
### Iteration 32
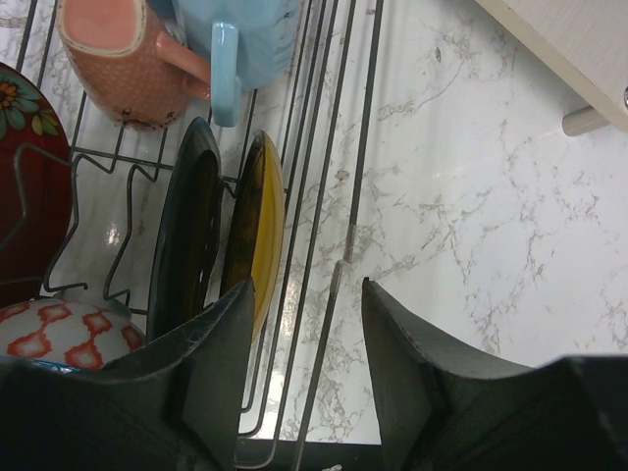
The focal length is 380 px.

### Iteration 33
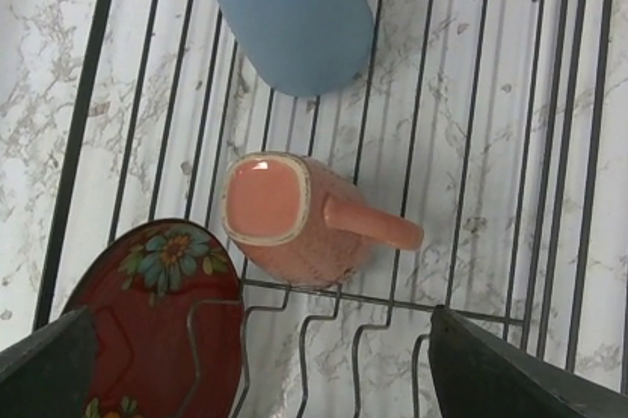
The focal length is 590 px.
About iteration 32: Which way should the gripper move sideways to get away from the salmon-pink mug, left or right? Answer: right
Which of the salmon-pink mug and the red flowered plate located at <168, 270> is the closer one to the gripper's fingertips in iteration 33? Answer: the salmon-pink mug
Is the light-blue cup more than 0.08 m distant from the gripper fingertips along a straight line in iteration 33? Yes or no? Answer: yes
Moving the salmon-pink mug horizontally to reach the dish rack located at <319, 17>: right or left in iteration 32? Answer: right
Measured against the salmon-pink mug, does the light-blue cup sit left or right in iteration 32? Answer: right
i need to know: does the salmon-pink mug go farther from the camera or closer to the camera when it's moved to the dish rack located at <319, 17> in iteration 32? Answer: farther
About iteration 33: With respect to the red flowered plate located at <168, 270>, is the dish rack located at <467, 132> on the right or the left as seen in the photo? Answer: right
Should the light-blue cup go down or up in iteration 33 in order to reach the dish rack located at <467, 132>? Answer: down
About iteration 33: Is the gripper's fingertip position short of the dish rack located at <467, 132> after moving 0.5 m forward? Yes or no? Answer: no
